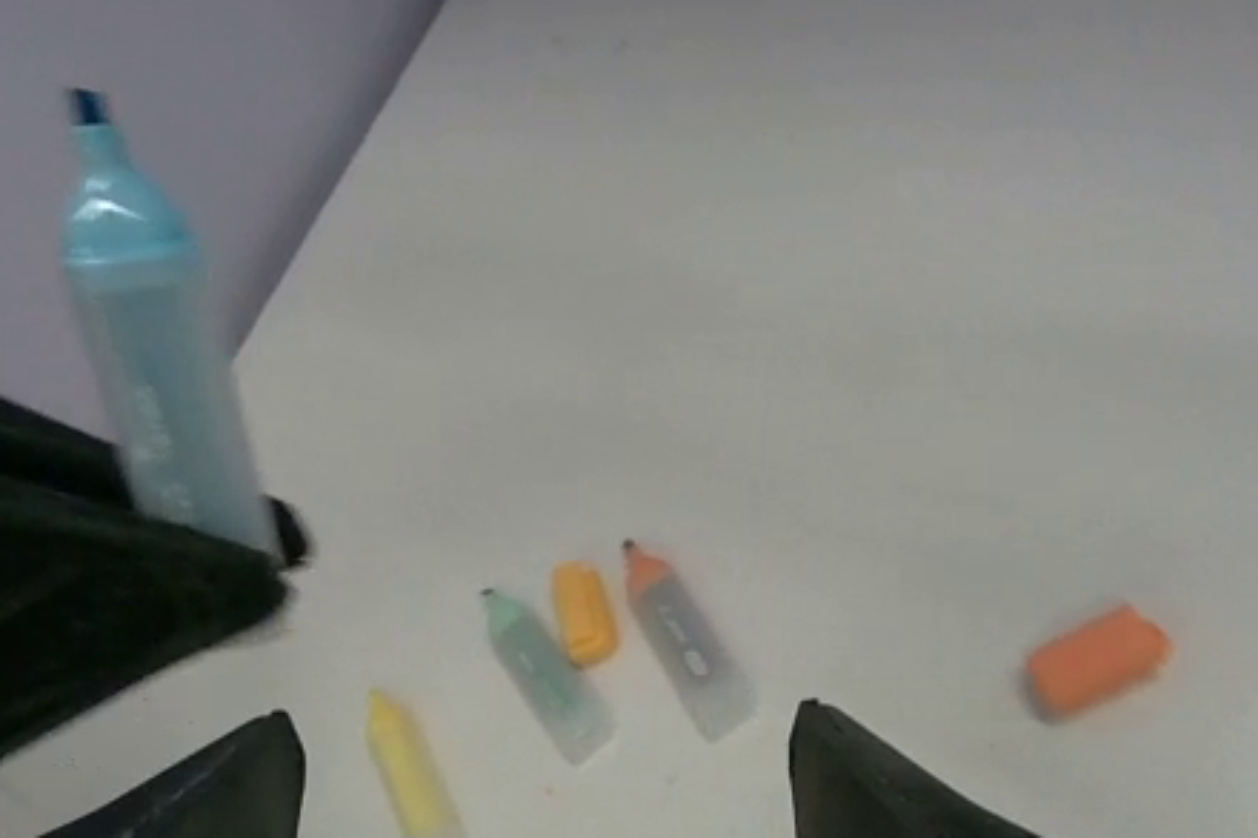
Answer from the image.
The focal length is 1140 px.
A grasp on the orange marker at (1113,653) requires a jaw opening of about 2.4 cm.
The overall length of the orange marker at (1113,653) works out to 4.5 cm.
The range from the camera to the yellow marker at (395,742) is 52.5 cm.
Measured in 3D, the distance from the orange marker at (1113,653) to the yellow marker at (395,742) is 30.8 cm.
